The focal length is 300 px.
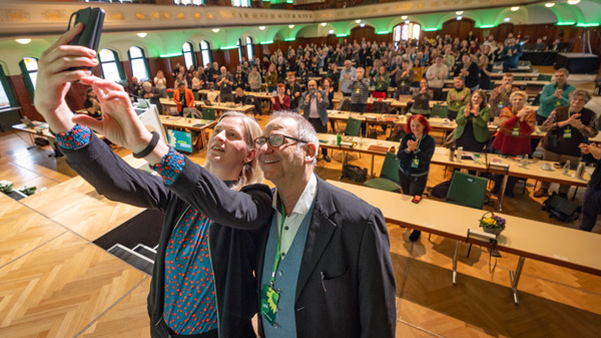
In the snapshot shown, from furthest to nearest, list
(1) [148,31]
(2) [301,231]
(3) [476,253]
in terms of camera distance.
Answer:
1. (1) [148,31]
2. (3) [476,253]
3. (2) [301,231]

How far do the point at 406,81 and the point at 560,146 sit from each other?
570 cm

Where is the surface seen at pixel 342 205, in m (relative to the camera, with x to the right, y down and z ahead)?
(0.18, 0.16, 1.34)

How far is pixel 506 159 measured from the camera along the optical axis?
16.3 feet

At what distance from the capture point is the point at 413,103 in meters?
7.56

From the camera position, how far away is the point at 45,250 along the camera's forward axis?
349 centimetres

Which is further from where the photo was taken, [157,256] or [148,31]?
[148,31]

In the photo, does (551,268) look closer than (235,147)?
No

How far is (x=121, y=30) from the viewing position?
1098 centimetres

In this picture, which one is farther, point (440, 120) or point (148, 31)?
point (148, 31)

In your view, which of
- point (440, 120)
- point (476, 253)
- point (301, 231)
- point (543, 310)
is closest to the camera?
point (301, 231)

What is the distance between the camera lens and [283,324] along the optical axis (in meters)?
1.41

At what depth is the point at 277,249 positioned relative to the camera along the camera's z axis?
138cm

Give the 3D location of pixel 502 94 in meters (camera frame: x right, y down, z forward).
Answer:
(4.80, -1.76, 7.19)

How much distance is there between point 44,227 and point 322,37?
96.5ft

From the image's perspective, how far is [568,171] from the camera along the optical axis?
4.32 metres

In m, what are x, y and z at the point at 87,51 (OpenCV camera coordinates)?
(-0.64, -0.35, 0.90)

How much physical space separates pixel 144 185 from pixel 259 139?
58 centimetres

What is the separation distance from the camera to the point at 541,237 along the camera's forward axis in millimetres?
2922

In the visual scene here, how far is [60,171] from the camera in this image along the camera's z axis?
24.8ft

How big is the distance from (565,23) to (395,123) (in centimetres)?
2185

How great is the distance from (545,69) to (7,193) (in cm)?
2510

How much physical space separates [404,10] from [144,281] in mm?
23993
